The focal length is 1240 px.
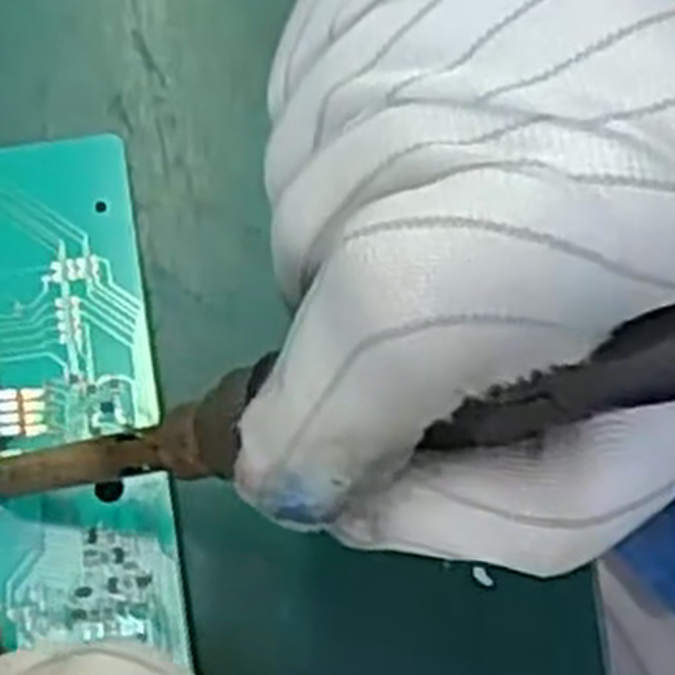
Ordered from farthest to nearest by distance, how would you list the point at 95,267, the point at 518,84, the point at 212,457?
1. the point at 95,267
2. the point at 212,457
3. the point at 518,84

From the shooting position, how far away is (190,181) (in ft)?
0.892

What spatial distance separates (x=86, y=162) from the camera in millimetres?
264

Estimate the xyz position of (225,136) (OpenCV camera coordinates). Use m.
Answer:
(-0.025, -0.045, 0.274)

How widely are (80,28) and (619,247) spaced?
6.92 inches

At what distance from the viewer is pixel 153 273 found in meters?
0.264

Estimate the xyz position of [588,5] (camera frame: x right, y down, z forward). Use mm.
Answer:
(31, -41, 154)

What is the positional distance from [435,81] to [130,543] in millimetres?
117

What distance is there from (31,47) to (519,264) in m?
0.174

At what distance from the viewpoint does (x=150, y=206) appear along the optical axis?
0.270 meters

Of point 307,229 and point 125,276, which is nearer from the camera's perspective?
point 307,229

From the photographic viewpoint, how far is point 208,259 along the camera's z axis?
26.6 cm

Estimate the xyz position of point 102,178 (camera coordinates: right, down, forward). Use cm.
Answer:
(-5.0, -3.4, 26.2)

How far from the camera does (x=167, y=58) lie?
280 millimetres

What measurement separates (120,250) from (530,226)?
0.134 meters

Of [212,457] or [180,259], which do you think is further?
[180,259]

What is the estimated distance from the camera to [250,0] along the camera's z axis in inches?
11.27

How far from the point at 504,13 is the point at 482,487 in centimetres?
6.4

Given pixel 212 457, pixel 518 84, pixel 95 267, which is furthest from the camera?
pixel 95 267

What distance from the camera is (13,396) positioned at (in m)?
0.243

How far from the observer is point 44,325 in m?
0.250

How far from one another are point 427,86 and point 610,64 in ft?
0.077

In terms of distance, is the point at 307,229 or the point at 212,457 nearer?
the point at 307,229
